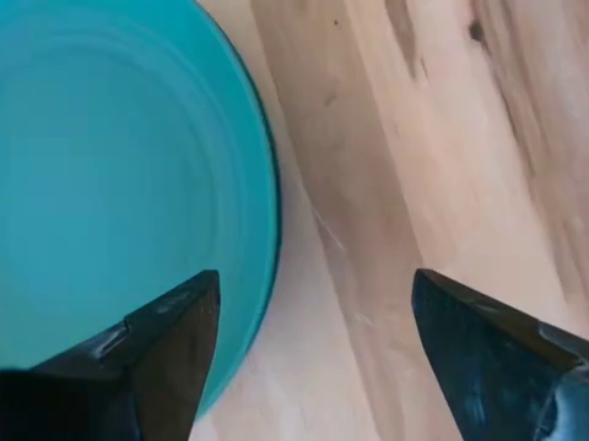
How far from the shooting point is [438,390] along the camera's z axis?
0.193 meters

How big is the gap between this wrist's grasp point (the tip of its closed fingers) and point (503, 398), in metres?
0.050

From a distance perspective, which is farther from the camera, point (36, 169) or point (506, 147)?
point (36, 169)

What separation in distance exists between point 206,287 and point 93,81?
0.172 metres

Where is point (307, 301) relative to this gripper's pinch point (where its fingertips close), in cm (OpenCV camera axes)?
(-0.1, 2.4, 9.5)

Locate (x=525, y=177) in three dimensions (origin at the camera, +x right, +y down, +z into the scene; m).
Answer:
(0.102, -0.019, 0.177)

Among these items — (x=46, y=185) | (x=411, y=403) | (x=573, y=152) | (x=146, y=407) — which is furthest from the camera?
(x=46, y=185)

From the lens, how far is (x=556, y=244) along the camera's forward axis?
0.176 meters

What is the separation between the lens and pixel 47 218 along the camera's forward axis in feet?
0.724

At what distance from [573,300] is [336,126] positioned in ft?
0.432

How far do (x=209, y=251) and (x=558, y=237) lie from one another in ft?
0.523

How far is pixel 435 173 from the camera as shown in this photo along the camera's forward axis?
0.610ft

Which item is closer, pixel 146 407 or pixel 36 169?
pixel 146 407

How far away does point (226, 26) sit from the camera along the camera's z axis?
0.669 feet

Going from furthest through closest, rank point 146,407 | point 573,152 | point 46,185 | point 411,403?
point 46,185 → point 411,403 → point 573,152 → point 146,407

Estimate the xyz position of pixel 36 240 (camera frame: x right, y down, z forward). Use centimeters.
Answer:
(-14.9, 1.2, 22.4)

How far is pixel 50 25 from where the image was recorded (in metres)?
0.209

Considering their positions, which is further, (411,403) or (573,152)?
(411,403)

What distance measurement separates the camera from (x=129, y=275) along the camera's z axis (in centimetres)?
21.1

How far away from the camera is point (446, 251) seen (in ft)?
0.615

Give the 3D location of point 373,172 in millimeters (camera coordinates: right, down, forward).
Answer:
(38, -23, 192)

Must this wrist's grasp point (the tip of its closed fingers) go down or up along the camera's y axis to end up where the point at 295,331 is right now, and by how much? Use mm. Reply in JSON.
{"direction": "down", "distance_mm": 40}

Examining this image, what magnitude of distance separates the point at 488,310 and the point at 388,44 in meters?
0.147

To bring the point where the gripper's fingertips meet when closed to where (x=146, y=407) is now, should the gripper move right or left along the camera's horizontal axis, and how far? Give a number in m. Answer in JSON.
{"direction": "left", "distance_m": 0.030}

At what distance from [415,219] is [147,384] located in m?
0.154

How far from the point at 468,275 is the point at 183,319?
15.1 cm

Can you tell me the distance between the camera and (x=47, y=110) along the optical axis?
0.216 m
